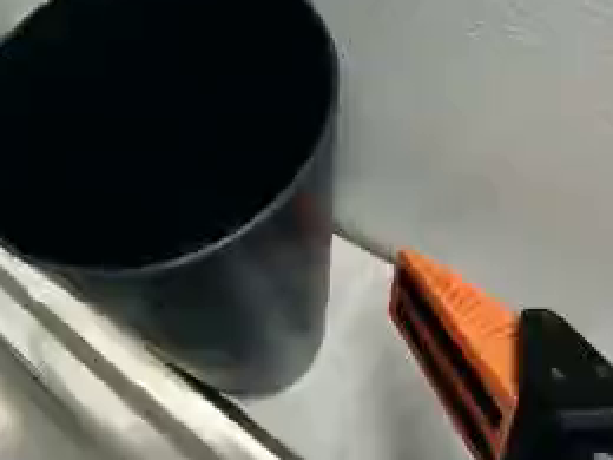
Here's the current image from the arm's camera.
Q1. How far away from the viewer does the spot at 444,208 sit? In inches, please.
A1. Depth: 8.9 in.

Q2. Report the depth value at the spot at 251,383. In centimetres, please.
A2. Roughly 22.2 cm.

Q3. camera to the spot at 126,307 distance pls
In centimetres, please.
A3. It's roughly 11.8 cm from the lens.

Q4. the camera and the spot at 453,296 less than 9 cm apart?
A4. no

